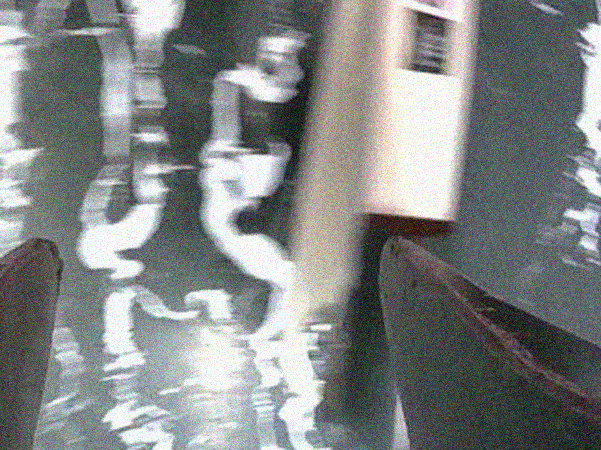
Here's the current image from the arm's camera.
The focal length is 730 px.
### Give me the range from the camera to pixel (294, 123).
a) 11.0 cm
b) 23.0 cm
b

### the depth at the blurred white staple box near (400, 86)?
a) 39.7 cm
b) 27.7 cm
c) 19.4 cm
c

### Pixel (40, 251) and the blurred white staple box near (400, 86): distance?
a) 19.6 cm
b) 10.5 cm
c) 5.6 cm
b

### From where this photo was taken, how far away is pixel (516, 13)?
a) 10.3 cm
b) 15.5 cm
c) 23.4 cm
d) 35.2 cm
c

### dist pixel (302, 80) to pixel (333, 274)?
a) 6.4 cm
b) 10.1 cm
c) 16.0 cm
a

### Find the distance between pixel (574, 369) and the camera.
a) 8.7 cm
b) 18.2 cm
a

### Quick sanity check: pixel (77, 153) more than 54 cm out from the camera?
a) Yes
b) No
b

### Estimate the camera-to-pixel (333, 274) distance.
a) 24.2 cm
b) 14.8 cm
a

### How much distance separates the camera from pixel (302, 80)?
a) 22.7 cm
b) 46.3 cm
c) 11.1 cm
a

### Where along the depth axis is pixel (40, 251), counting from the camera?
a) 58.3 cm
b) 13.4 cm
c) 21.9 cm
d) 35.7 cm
b

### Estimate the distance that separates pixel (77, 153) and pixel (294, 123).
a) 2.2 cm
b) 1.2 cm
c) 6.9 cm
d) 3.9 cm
c

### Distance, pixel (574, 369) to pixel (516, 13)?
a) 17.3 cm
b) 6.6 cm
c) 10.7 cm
a

